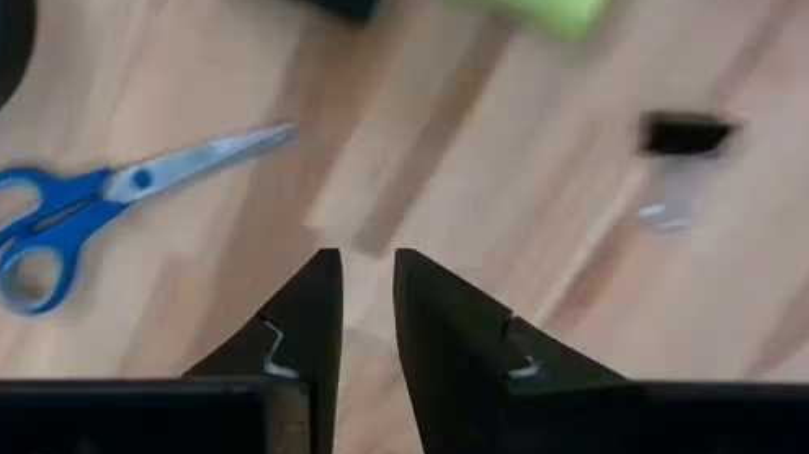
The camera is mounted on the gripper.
how far till the fingertips are even with the scissors at 84,201
Roughly is fine. Answer in a sentence.
Along where the gripper points, the separation between its tips and the scissors at 84,201 is 6 in.
Side offset from my fingertips to the scissors at 84,201? Roughly is fine. Answer in a sentence.
In the left-right direction, the scissors at 84,201 is displaced from the claw by 5 in left.
